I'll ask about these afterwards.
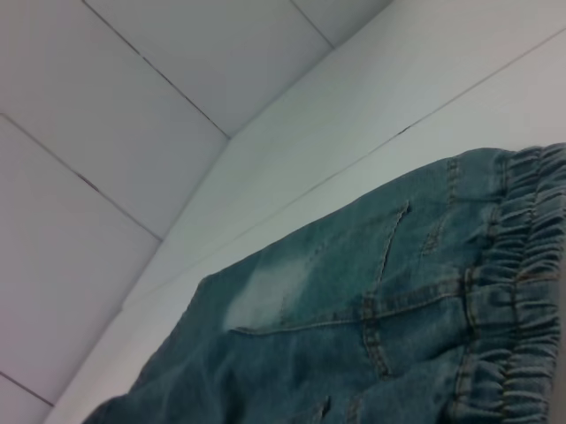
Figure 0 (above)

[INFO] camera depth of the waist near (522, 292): 274 millimeters
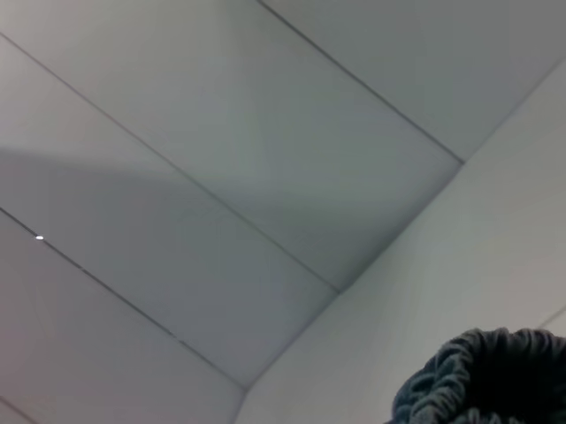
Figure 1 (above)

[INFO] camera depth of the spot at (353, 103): 944 millimeters
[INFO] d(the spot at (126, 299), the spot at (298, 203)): 523 millimeters
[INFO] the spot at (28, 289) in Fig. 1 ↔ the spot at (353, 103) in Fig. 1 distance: 812 millimeters
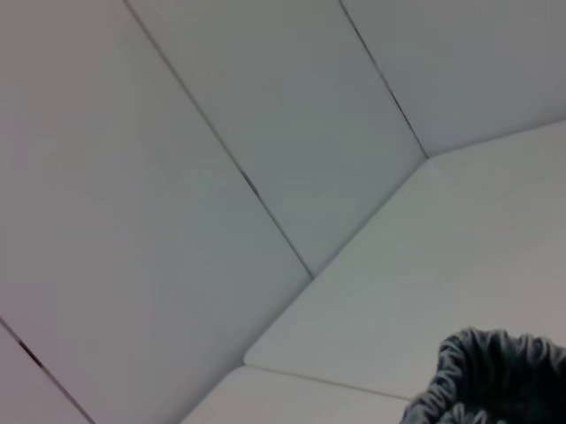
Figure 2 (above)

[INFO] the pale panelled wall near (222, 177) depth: 834 millimeters
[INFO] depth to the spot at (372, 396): 565 millimeters
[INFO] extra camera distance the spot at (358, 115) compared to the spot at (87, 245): 283 millimeters
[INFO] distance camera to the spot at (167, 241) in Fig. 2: 777 millimeters
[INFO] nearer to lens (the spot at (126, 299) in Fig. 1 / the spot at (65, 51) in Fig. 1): the spot at (65, 51) in Fig. 1
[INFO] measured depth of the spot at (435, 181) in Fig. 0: 422 millimeters
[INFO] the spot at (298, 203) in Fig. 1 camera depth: 1071 millimeters
